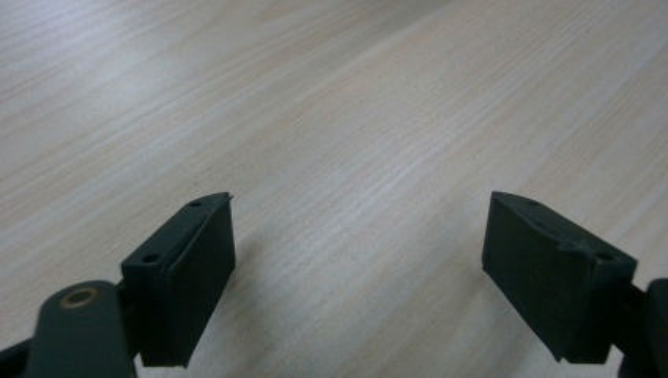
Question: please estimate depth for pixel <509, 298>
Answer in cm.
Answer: About 8.3 centimeters

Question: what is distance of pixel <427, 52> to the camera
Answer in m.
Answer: About 0.155 meters

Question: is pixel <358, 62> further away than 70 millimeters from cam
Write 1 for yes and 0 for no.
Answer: 1

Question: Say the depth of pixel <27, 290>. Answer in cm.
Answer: About 10.3 centimeters

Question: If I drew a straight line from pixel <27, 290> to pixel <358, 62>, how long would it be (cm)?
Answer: About 14.4 centimeters

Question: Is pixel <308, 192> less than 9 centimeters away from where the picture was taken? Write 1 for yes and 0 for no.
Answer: 0

